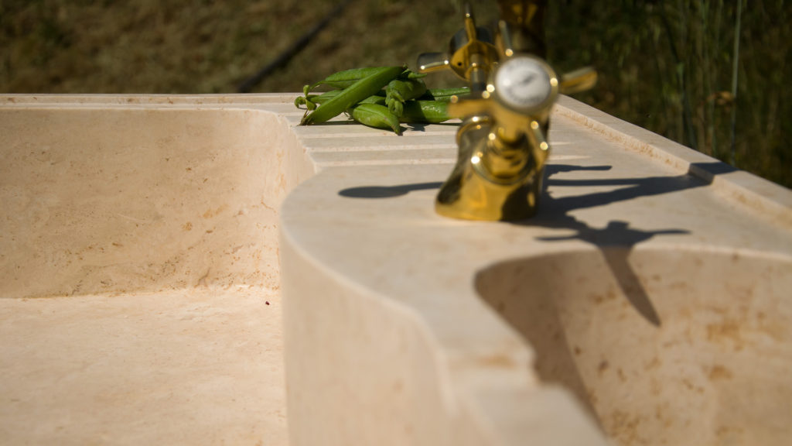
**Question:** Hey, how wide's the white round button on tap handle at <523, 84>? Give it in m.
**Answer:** 0.026 meters

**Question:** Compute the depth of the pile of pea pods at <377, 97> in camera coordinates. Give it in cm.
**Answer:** 88.9 centimeters

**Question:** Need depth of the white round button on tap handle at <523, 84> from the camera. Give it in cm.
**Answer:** 59.0 centimeters

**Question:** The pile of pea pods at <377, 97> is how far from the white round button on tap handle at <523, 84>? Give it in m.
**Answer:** 0.309 meters

